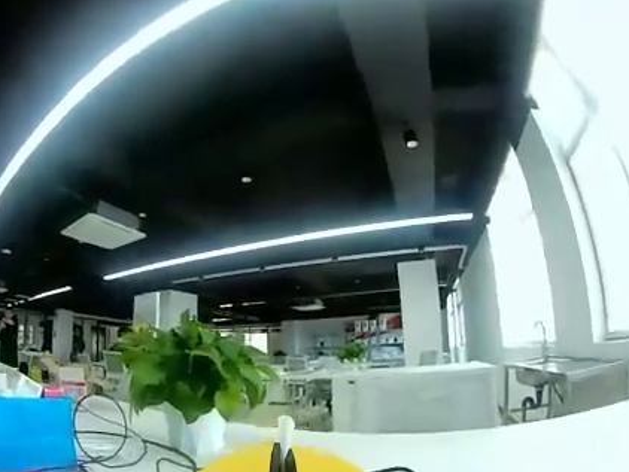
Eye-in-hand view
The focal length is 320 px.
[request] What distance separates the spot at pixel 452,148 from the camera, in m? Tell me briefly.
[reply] The depth is 2.77 m.
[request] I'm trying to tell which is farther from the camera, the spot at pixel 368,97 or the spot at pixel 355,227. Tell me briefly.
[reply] I think the spot at pixel 355,227.
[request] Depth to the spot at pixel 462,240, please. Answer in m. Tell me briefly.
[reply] 4.55 m or so.
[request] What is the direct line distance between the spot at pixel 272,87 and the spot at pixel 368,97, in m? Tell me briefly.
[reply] ~0.73 m
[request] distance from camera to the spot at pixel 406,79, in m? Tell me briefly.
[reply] The depth is 2.08 m.
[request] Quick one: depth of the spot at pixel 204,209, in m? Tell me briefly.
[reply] 3.56 m.
